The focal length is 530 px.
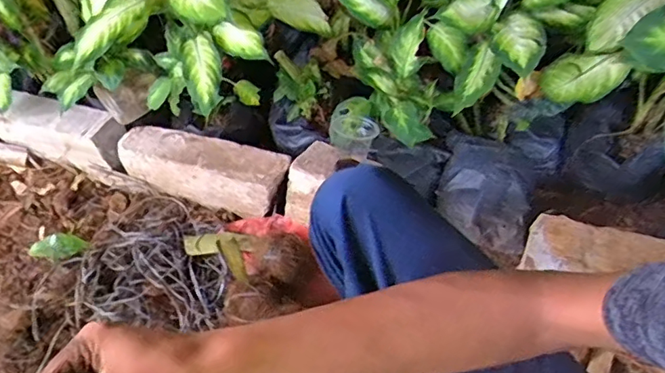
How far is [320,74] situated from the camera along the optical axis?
95.1 centimetres

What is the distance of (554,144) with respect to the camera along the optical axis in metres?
0.912

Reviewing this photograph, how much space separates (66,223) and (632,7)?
973 mm

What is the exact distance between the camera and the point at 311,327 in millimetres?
371

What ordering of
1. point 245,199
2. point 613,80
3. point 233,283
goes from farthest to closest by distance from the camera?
1. point 245,199
2. point 233,283
3. point 613,80

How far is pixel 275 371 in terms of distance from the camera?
0.366 m

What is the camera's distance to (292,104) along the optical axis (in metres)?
0.927

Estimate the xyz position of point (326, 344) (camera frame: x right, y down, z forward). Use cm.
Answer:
(-0.4, 11.0, 37.1)

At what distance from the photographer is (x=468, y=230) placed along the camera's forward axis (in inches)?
34.19

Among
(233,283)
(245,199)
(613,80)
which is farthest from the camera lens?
(245,199)

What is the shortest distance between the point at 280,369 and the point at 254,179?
1.748ft

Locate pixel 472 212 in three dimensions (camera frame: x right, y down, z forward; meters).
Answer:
(0.225, 0.041, 0.855)

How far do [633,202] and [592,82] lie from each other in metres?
0.288

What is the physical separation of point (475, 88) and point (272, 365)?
1.703 ft

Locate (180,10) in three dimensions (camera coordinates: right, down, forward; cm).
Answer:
(-20.5, -23.7, 71.9)

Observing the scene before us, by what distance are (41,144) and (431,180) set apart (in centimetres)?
71.2

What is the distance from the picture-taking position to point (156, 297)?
2.848ft

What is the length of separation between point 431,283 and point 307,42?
29.55 inches

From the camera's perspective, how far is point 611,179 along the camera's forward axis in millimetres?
893

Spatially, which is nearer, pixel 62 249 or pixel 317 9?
pixel 317 9

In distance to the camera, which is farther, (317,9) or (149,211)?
(149,211)

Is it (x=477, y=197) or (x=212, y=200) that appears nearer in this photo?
(x=477, y=197)

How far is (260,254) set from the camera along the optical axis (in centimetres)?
84.4
